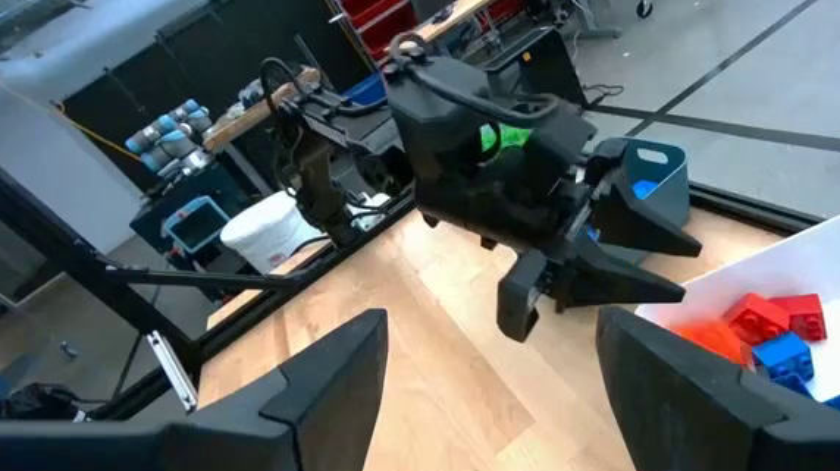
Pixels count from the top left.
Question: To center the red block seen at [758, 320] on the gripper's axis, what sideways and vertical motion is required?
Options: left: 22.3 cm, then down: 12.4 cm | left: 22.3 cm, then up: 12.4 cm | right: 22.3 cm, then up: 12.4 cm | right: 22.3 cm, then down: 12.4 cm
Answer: right: 22.3 cm, then down: 12.4 cm

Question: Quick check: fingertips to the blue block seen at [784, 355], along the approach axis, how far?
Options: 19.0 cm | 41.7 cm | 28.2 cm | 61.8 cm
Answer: 19.0 cm

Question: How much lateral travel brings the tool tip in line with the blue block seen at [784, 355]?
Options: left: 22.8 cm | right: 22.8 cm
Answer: right: 22.8 cm

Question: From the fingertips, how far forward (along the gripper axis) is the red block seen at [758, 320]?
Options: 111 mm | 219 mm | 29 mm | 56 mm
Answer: 219 mm

